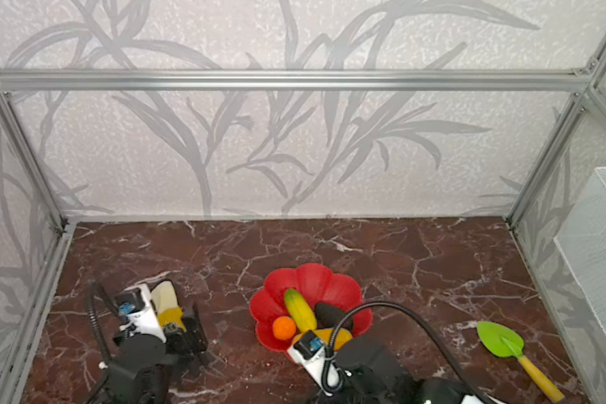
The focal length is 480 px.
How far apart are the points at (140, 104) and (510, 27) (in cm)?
75.0
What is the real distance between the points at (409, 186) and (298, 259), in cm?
34.6
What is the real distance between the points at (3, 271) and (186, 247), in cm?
40.6
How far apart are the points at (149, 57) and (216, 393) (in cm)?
67.4
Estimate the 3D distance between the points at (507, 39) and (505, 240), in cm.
48.6
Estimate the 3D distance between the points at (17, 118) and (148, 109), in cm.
27.7
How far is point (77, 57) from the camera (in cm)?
95.0
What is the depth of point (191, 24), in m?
0.90
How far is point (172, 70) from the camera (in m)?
0.96
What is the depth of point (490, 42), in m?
0.94
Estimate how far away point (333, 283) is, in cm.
106.9
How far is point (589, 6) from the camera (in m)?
0.88
